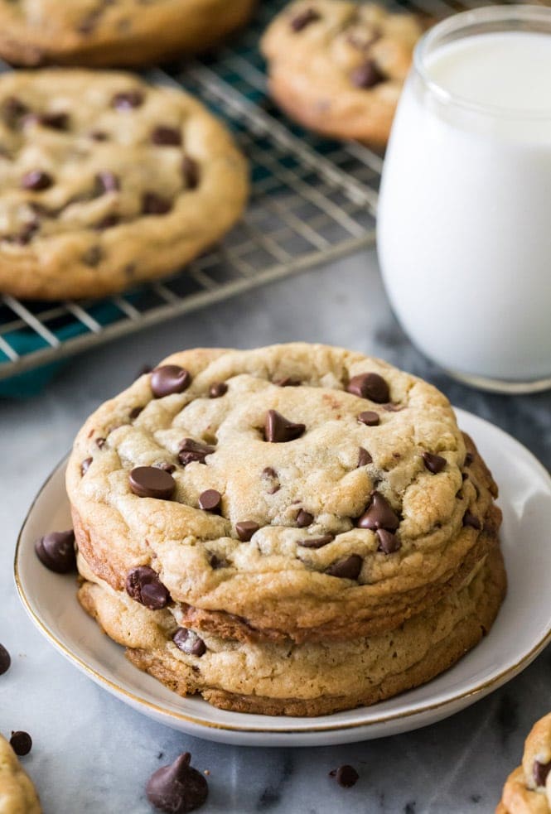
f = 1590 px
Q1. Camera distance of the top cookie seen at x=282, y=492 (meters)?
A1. 0.407

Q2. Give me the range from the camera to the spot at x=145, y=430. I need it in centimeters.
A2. 43.6

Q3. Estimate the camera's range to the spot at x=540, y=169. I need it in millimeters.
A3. 471

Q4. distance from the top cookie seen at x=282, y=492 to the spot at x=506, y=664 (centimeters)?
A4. 7.1

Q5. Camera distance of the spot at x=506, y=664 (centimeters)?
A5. 40.1

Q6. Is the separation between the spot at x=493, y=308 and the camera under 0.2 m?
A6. no

